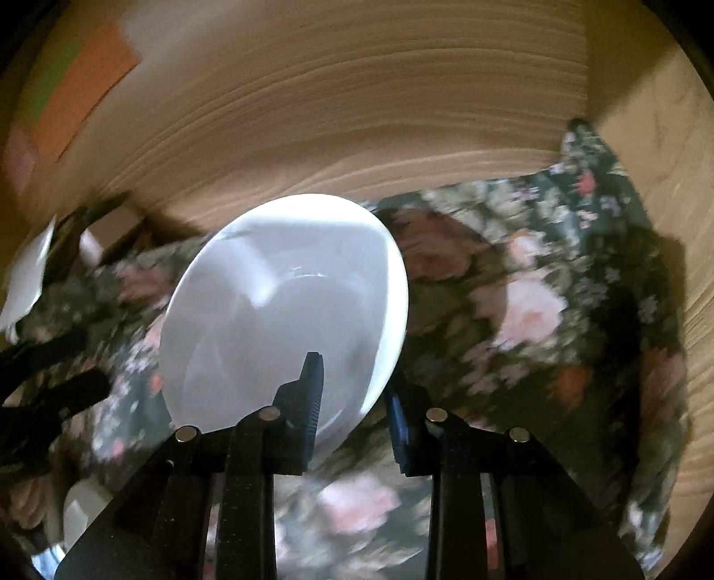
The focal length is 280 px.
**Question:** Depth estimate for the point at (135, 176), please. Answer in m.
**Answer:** 0.201 m

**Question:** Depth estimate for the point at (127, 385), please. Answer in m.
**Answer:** 0.184 m

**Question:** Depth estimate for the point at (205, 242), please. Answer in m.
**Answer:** 0.234 m

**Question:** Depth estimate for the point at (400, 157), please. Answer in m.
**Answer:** 0.187 m

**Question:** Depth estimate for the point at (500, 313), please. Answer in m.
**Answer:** 0.143 m

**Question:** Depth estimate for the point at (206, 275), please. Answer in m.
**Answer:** 0.163 m

